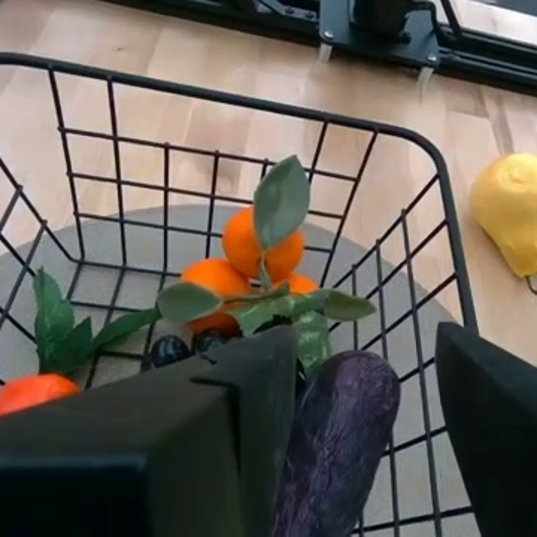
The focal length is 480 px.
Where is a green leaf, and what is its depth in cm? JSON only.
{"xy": [282, 194], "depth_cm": 23.7}
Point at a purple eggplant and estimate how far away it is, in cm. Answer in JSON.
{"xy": [345, 416], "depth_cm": 17.5}
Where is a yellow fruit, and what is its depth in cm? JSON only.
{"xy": [524, 188], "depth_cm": 34.6}
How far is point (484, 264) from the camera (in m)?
0.380
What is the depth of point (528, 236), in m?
0.347
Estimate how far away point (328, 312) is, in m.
0.255
